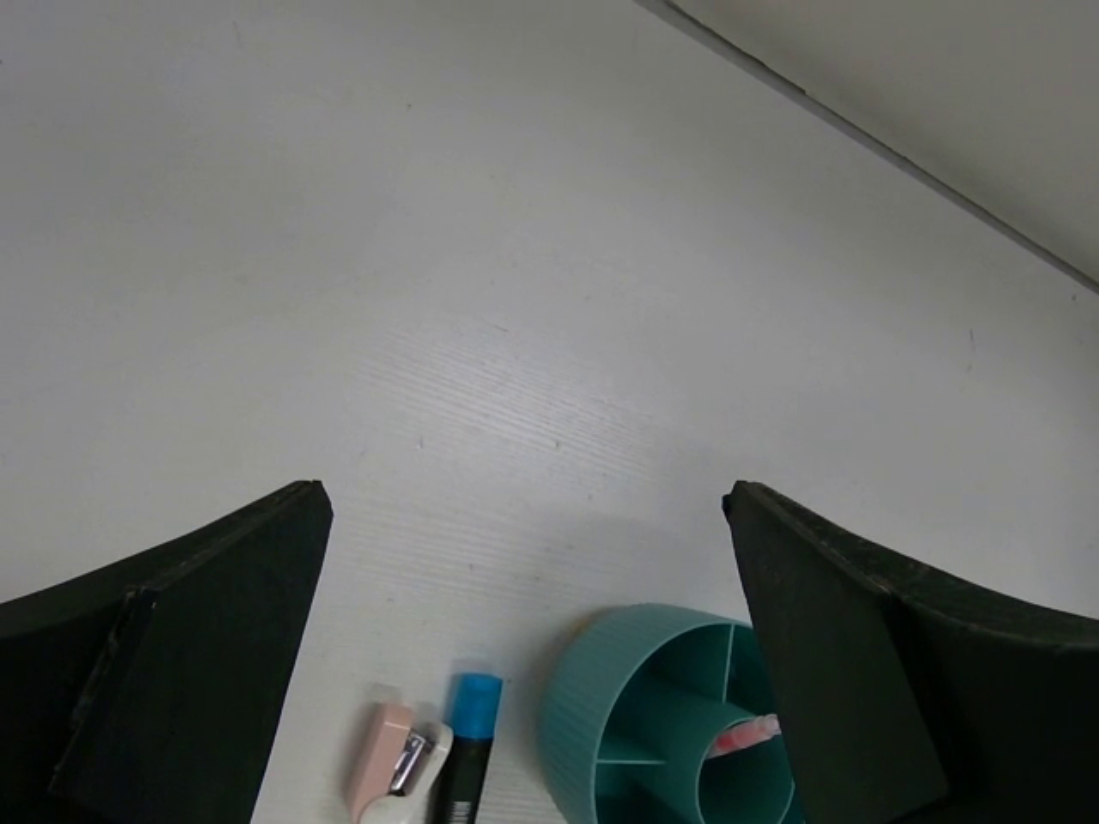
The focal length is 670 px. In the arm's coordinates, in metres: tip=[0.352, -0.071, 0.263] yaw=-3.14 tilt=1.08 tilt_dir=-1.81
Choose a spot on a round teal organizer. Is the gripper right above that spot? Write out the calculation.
Round teal organizer: at (658, 677)
Spot straight below the gripper: (358, 507)
Error right in the image: about 0.177 m
Error up in the image: about -0.103 m
Image right, in the arm's axes = (cos(yaw), sin(yaw)) = (cos(-3.14), sin(-3.14)) = (-1.000, -0.002)
Image up, in the arm's axes = (-sin(yaw), cos(yaw)) = (0.002, -1.000)
Move = error right * image right + error up * image up = 0.177 * (-1.000, -0.002) + (-0.103) * (0.002, -1.000) = (-0.177, 0.103) m
Goal = tip + move = (0.352, -0.071) + (-0.177, 0.103) = (0.175, 0.032) m
Distance to move = sqrt((-0.177)^2 + 0.103^2) = 0.205 m
Lined up (within 0.02 m)? 0.205 >= 0.02, so no
